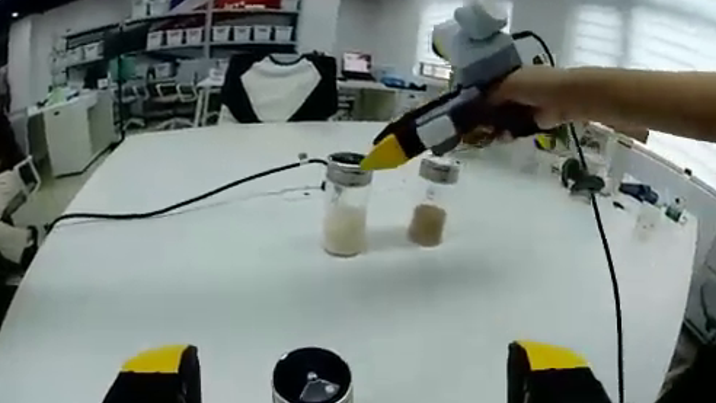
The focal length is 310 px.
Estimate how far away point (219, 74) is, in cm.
296.6
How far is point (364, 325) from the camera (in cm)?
29.6
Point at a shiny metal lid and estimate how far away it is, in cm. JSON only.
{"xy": [435, 169], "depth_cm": 38.9}
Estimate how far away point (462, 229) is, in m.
0.494
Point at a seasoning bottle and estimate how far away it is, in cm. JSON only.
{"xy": [348, 181], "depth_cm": 34.6}
